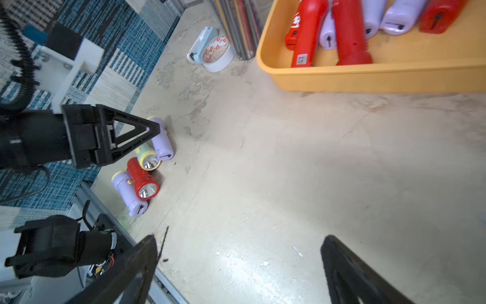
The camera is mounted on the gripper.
### Compute the lateral displacement of the lavender flashlight at (122, 181) from the center of the fingertips. Give it in cm.
28.8 cm left

### How far does the red flashlight at (145, 185) sit to either side of the jaws? Give it in cm.
20.7 cm left

### Along the approach vector, what's the offset from the TCP to the red flashlight at (145, 185)? Give it in cm.
23.6 cm

